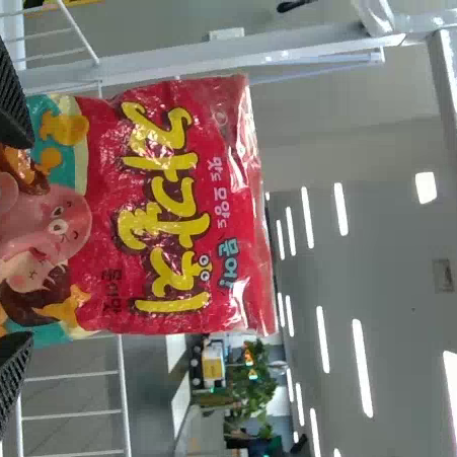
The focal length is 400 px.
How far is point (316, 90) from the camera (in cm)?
128.9
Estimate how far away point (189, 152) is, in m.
0.229
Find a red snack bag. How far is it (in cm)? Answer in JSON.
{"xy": [122, 227], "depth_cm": 21.3}
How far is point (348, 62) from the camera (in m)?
1.093
